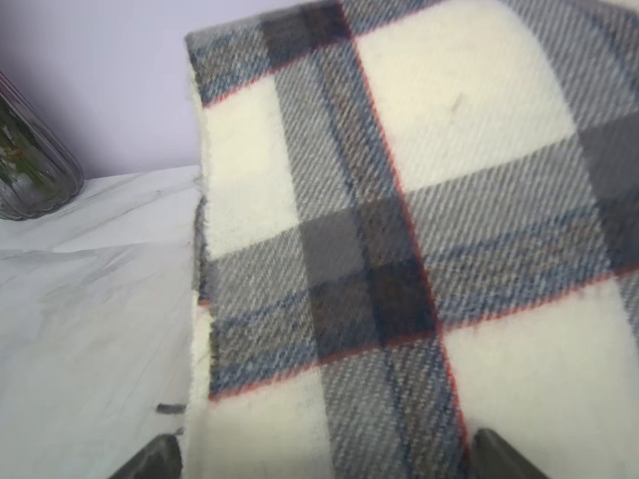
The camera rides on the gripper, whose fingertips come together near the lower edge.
Only counting the approach direction, the folded cloth at (x=435, y=241) is forward of the fingertip plane by 43 mm.
From the hand's current position, the folded cloth at (x=435, y=241) is to the right.
In the tool frame, the up-or-down offset from the tool line to the folded cloth at (x=435, y=241) is 47 mm up.
